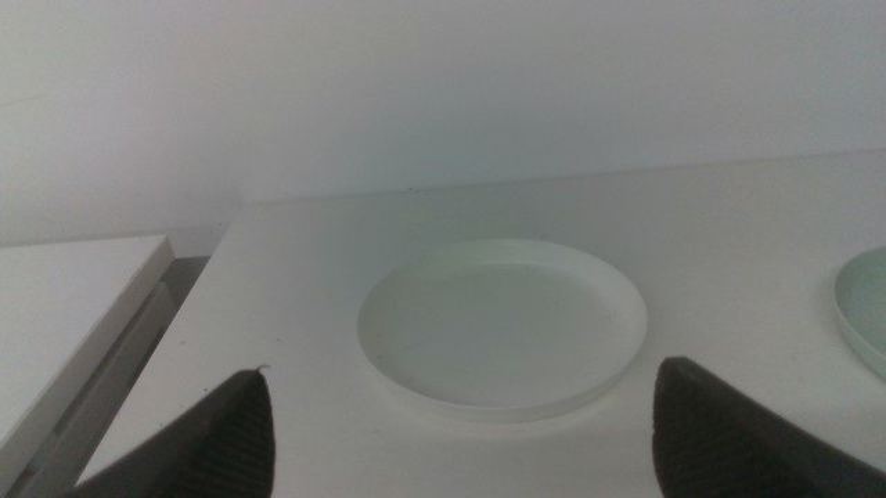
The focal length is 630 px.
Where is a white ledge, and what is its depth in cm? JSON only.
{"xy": [69, 311], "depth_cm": 47.1}
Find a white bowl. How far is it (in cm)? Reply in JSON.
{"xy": [501, 321], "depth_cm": 41.7}
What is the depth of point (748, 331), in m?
0.389
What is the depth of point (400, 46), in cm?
56.4
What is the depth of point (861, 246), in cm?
46.6
